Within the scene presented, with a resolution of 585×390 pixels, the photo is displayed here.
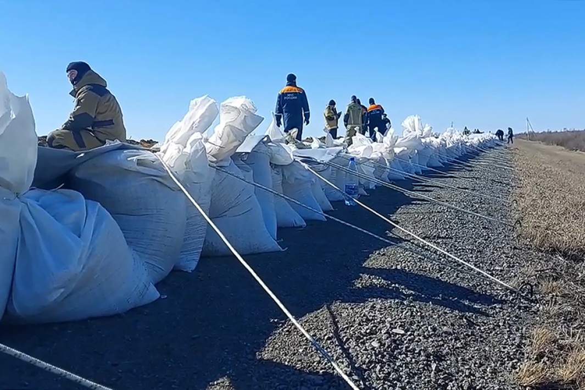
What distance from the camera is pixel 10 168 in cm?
247

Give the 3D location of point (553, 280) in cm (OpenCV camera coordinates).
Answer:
(158, 52, 367)

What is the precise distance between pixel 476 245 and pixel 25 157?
3.44 metres

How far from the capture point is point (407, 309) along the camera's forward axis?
303 cm

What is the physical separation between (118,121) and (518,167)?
1409 cm

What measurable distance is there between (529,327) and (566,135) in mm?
70317

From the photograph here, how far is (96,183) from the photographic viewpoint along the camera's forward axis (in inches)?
130

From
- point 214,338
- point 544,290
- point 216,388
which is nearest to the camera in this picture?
point 216,388

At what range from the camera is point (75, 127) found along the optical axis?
15.1ft

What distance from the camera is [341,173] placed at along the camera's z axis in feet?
23.7

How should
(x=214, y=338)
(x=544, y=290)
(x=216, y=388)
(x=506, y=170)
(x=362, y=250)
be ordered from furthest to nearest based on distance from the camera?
(x=506, y=170) > (x=362, y=250) > (x=544, y=290) > (x=214, y=338) > (x=216, y=388)

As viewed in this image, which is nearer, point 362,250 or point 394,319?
point 394,319

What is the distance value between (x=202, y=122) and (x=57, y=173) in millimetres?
905

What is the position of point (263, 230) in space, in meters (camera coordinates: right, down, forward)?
(-0.20, 0.25, 4.16)

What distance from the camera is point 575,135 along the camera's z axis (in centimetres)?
5862

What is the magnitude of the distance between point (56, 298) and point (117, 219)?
2.71ft

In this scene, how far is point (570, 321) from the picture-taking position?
2973 mm

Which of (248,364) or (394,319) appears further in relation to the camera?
(394,319)

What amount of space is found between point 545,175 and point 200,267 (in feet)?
38.9

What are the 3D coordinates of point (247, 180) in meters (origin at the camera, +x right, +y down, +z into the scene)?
(-0.31, -0.10, 4.20)

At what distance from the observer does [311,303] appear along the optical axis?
318cm

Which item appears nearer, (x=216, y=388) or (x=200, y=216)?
(x=216, y=388)

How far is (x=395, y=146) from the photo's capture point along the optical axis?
10.9m
